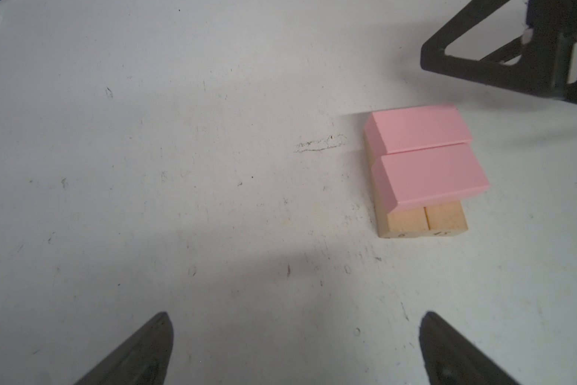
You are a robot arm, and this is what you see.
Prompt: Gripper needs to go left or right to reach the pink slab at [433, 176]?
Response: right

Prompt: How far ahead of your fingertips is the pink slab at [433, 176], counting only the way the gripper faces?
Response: 6.8 cm

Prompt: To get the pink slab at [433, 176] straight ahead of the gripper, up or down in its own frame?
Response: up

